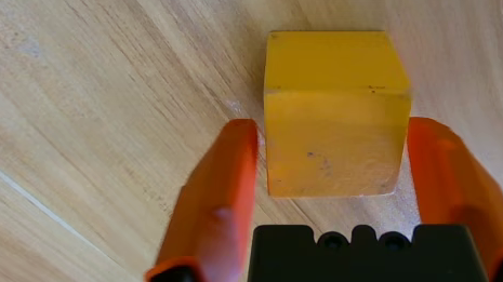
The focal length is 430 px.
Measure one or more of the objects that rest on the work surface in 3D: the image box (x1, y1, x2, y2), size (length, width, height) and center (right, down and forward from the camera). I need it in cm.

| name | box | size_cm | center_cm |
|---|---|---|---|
| yellow wooden cube | [264, 31, 411, 197] | [4.1, 3.9, 3.8] | [2.5, -1.1, 13.5] |

